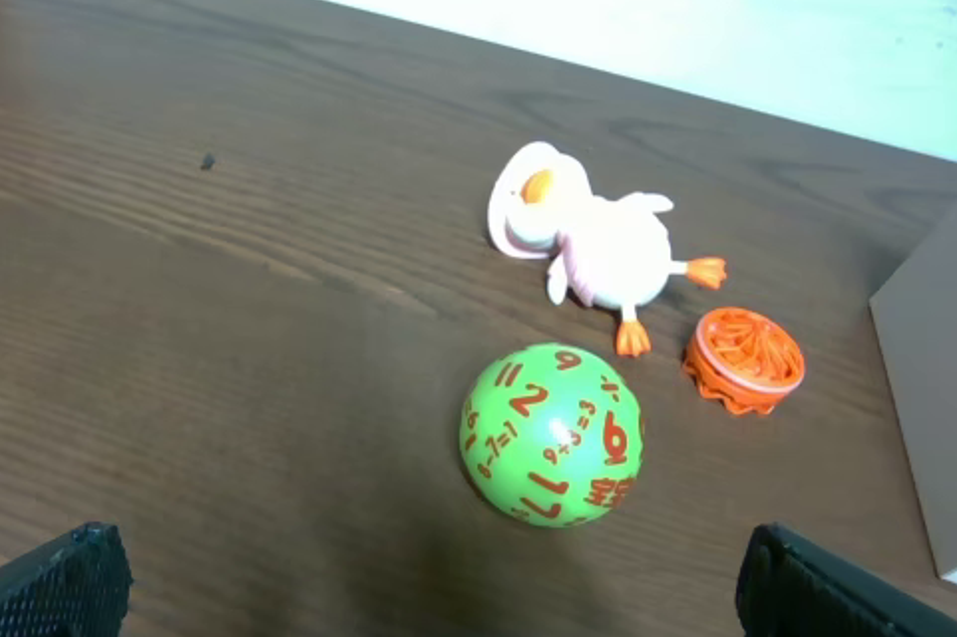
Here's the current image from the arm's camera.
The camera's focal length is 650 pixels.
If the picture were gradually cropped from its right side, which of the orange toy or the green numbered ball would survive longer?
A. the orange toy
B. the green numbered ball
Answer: B.
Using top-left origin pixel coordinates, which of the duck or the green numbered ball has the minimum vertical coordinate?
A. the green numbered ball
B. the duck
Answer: B.
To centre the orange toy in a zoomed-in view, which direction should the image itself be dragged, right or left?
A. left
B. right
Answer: A.
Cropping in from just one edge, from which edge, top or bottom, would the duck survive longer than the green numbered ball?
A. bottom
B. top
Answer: A.
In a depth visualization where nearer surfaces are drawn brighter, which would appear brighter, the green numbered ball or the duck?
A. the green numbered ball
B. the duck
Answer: A.
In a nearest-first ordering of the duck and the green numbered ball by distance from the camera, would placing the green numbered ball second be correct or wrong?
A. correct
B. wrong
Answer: B.
